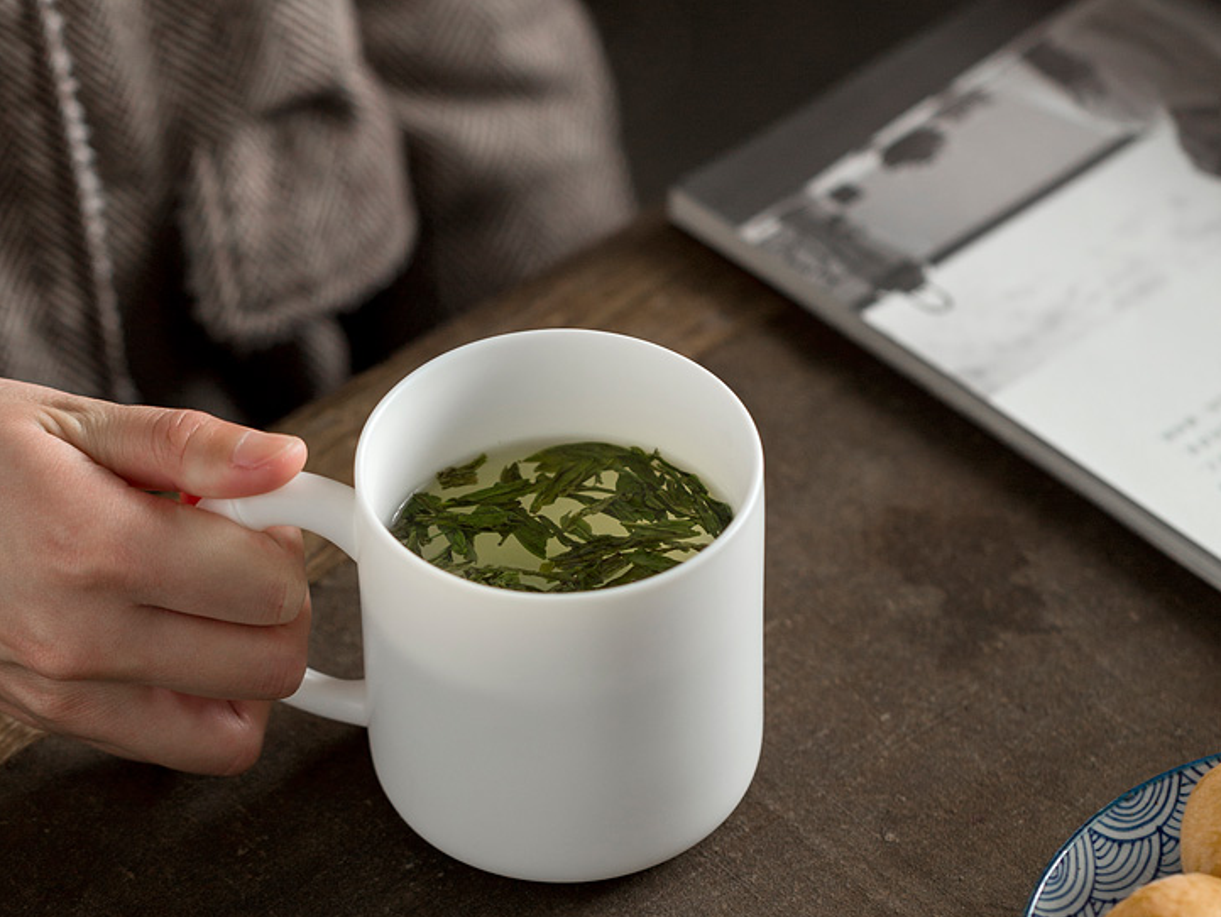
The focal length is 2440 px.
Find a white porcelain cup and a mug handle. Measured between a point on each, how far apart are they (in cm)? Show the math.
White porcelain cup: at (531, 665), depth: about 48.0 cm
Mug handle: at (332, 525), depth: about 50.8 cm
Gap across the image: about 5.2 cm
Depth gap = 50.8 - 48.0 = 2.8 cm
Straight-line distance = sqrt(gap across the image^2 + depth gap^2) = sqrt(5.2^2 + 2.8^2) = 5.9 cm
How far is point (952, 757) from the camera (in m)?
0.564
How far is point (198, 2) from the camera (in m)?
0.717
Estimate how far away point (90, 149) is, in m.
0.718
